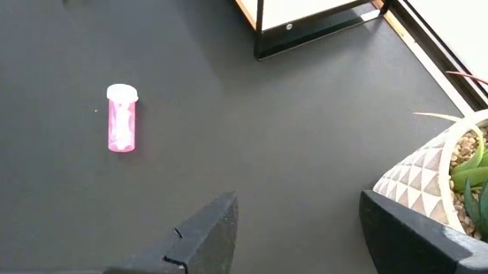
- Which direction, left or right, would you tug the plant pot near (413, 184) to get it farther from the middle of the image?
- Right
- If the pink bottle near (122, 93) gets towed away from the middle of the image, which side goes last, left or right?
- Right
